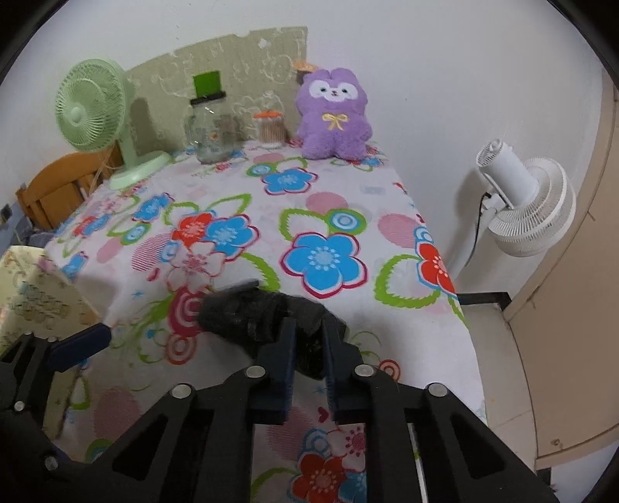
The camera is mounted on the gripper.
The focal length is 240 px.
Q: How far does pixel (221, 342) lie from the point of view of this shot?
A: about 164 millimetres
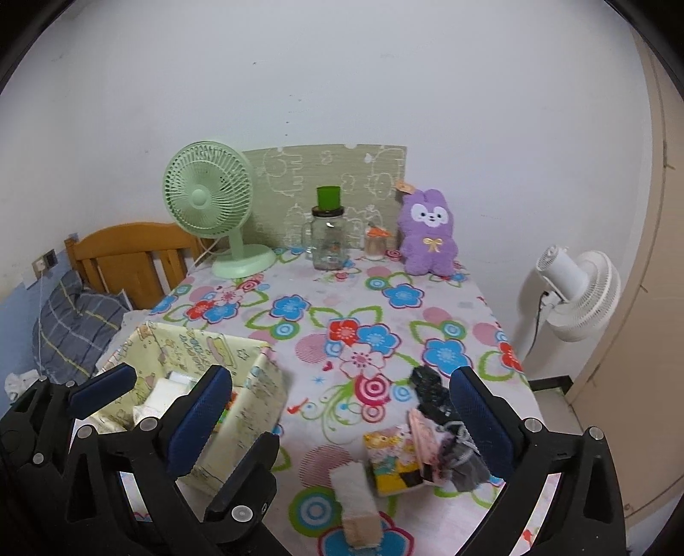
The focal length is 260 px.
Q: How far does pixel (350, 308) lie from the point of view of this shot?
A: about 475 millimetres
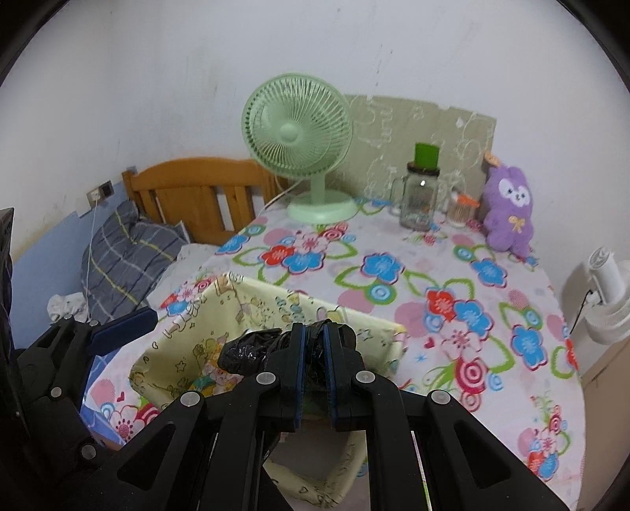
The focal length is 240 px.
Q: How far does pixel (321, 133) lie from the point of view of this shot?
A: about 371 millimetres
